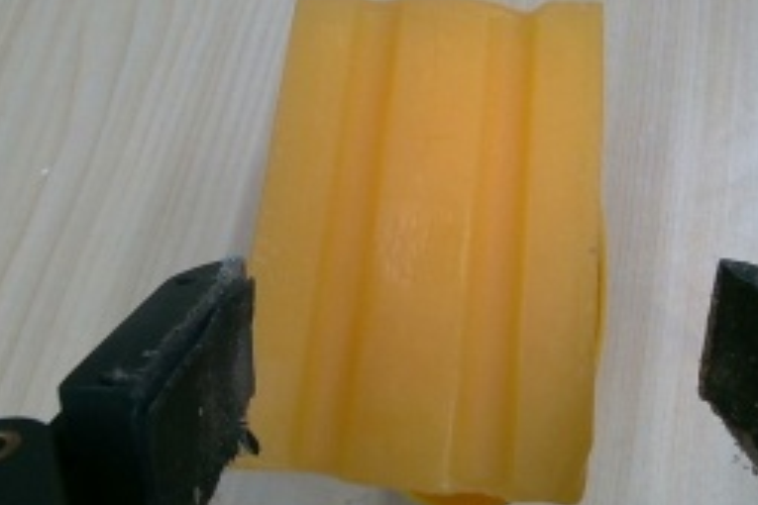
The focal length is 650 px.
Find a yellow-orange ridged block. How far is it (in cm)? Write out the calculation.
Pixel: (429, 248)
Edge pixels: (254, 255), (601, 255)
Size in pixels = 601 - 254 = 347 px
Physical size: about 7.0 cm
Depth = focal length * physical size / size in pixels = 650 * 7.0 / 347 = 13.1 cm
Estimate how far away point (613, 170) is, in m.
0.223
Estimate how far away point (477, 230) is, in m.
0.129
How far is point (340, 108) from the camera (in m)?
0.139
